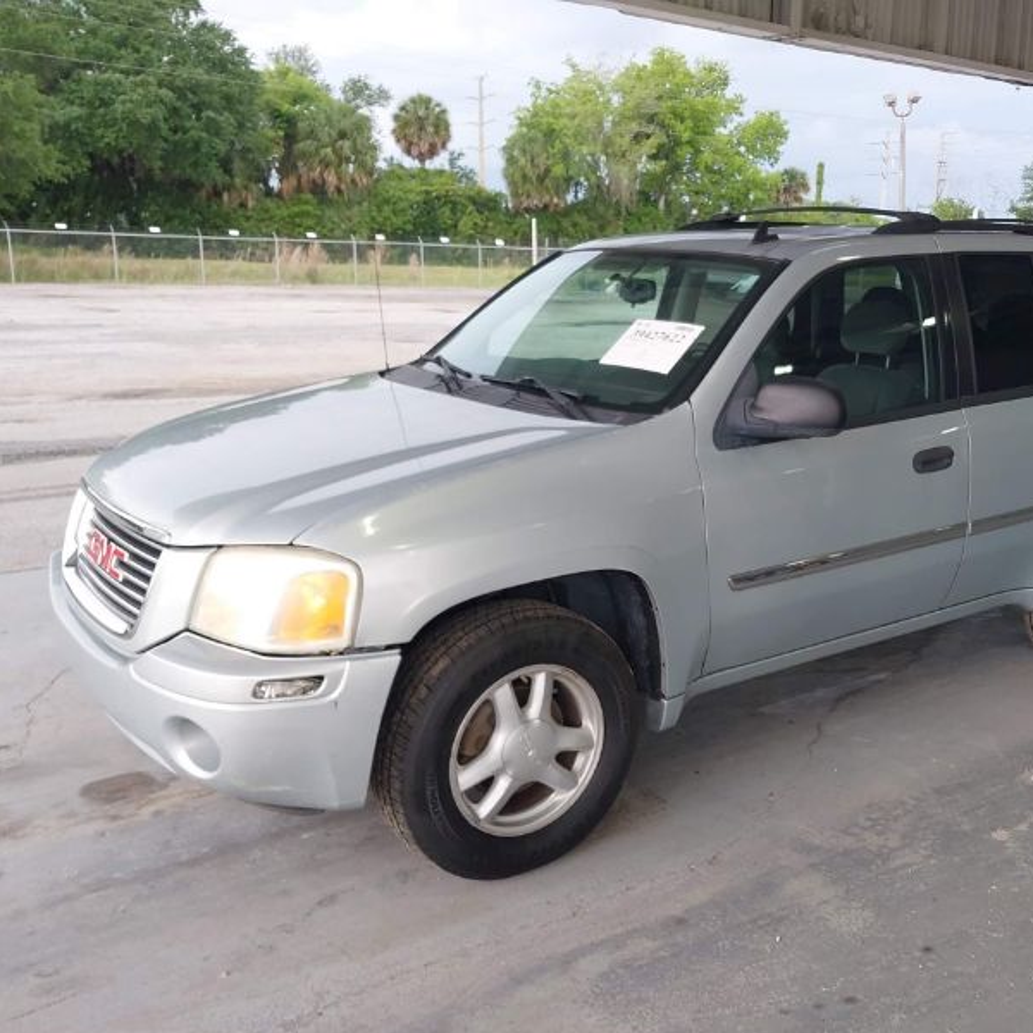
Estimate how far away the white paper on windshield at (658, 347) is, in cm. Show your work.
Opposite edges: (599, 363), (703, 327)
Actual size ≈ 35.8 cm
Size in the image = √((703 − 599)² + (363 − 327)²) = 110 px
Focal length ≈ 1120 px
Depth = focal length × actual size ÷ size in the image = 1120 × 35.8 ÷ 110 = 364.5 cm
